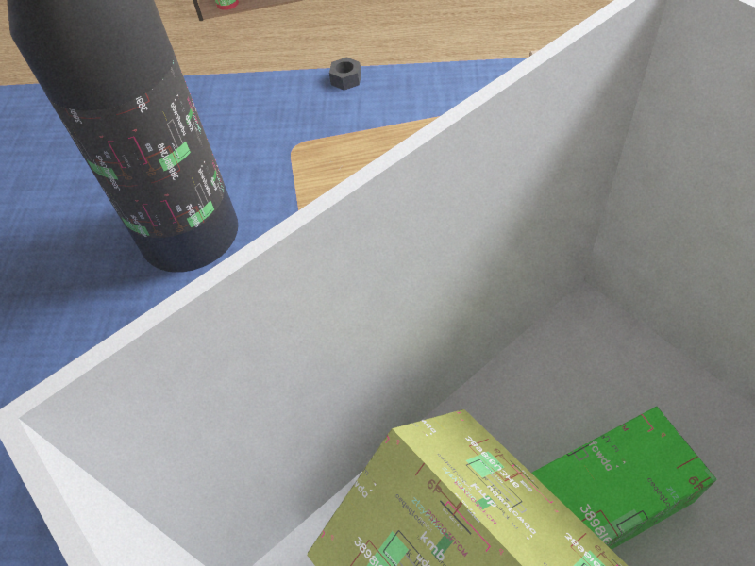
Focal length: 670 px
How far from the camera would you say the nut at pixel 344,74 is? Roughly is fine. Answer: 581 mm, roughly.
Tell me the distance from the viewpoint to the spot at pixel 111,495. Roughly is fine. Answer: It's about 224 mm away.
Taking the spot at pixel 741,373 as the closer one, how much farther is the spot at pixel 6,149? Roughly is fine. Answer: My estimate is 200 mm.
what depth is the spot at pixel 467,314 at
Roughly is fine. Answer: I'd estimate 347 mm.
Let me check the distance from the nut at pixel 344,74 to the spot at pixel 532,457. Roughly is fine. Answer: 366 mm or so.
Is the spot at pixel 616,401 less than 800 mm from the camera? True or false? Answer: true
